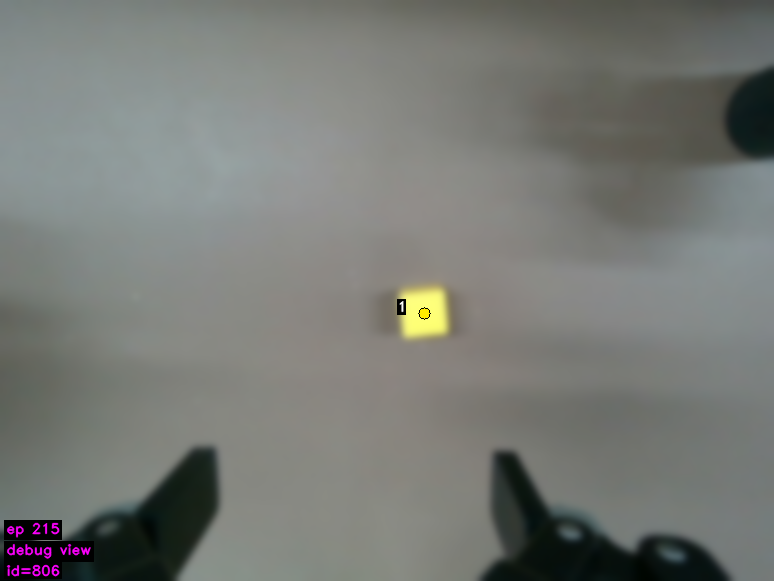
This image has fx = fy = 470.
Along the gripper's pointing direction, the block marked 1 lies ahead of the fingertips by 35 cm.
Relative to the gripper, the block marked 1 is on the right.
